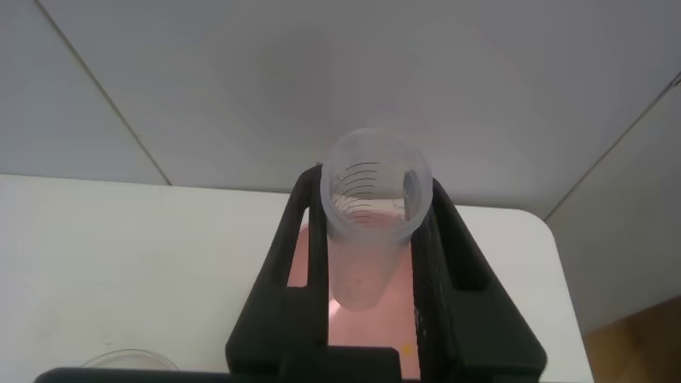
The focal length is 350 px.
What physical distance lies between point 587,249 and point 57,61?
0.57 m

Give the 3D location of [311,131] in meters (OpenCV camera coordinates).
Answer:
(-0.022, -0.053, 0.285)

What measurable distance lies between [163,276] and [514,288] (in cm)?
31.1

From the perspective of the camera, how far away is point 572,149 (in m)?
0.28

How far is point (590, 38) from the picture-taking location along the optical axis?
20.3 centimetres

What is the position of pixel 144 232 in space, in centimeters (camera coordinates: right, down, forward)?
(-19.0, 3.6, 33.6)

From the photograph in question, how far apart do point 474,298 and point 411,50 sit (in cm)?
18.3

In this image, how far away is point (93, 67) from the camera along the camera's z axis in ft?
0.81

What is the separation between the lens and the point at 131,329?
11.19 inches

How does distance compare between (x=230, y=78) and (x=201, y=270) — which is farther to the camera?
(x=201, y=270)

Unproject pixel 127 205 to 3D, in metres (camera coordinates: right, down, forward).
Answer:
(-0.218, 0.011, 0.355)

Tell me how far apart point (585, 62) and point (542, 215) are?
193 mm

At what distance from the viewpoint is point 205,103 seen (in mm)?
268

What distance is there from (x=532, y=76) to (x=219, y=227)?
29.1 centimetres

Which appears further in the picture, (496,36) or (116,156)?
(116,156)

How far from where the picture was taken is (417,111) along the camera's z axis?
258 mm

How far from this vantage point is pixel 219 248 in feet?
1.07

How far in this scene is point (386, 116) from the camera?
0.27 meters

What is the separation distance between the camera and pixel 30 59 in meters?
0.25

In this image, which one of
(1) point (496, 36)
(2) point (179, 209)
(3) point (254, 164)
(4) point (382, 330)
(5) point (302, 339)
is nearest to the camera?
(5) point (302, 339)

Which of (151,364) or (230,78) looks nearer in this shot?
(230,78)

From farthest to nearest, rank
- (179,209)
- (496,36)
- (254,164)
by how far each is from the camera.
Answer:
(179,209), (254,164), (496,36)
